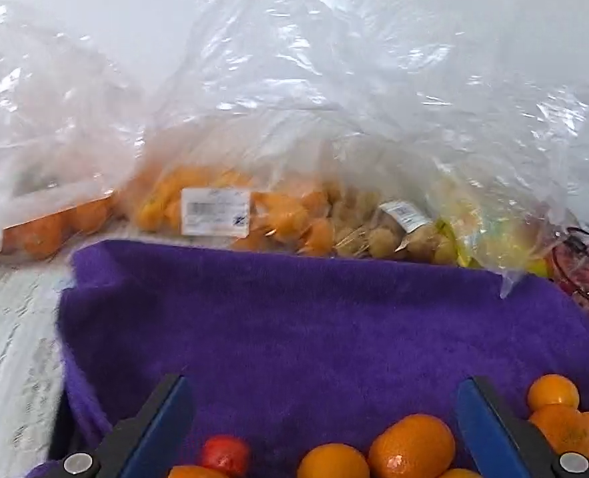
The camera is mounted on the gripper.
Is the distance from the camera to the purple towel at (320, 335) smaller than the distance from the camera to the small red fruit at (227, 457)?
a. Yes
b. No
b
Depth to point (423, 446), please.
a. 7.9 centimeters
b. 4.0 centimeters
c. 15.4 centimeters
c
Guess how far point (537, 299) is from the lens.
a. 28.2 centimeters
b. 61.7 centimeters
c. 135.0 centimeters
a
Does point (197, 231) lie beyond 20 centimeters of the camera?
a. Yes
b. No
a
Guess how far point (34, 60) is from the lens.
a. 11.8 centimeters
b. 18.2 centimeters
b
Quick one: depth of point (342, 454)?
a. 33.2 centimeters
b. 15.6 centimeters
b
